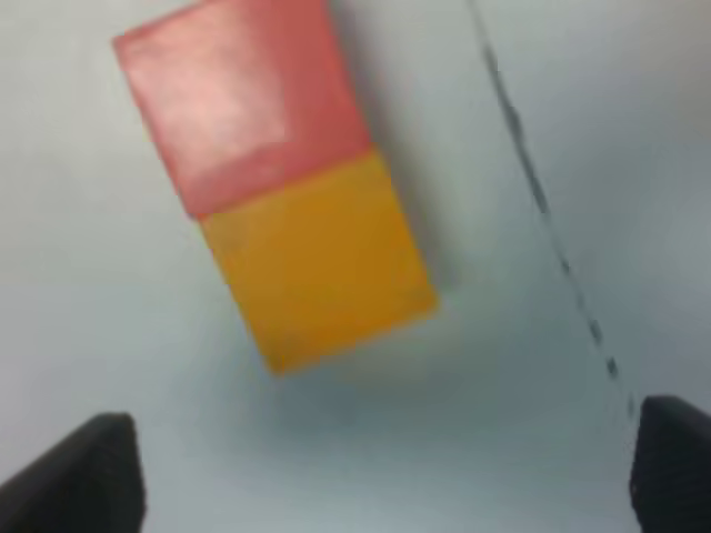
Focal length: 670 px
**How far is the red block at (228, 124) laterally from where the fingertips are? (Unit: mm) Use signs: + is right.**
-28

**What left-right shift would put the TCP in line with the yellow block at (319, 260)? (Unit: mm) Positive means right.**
-11

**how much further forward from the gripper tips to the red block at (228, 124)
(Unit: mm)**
27

